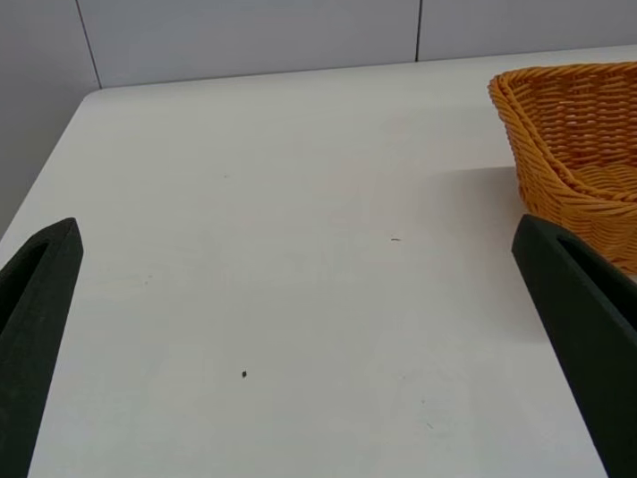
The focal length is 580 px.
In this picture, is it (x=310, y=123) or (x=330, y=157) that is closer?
(x=330, y=157)

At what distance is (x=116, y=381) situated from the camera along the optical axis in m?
0.36

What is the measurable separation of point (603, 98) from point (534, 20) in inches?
10.86

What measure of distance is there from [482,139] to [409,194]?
12.0cm

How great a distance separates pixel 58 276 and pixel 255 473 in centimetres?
24.1

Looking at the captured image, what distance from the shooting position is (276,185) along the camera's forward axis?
0.53m

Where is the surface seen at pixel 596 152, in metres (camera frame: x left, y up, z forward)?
(-0.231, 0.072, 0.509)

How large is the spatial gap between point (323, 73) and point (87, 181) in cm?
32.0

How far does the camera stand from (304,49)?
71.1 cm

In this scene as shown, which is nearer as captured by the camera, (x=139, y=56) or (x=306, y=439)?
(x=306, y=439)

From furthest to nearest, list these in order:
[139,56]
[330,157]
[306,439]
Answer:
[139,56]
[330,157]
[306,439]

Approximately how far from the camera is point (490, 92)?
0.47 m

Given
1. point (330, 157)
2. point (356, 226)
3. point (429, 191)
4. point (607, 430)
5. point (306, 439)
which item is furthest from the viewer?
point (330, 157)

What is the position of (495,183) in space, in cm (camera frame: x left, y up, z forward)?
(-15.2, 4.7, 52.0)

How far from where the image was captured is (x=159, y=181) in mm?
539

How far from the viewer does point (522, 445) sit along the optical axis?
322 mm

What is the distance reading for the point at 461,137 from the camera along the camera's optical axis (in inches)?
22.99

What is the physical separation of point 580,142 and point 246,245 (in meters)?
0.29

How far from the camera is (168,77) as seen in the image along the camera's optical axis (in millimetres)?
716

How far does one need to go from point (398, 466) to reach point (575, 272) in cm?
23.7

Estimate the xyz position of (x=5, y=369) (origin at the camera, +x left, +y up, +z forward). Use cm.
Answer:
(4.4, -1.8, 7.7)

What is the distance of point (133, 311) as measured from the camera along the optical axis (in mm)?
406

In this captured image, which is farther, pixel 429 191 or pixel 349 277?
pixel 429 191
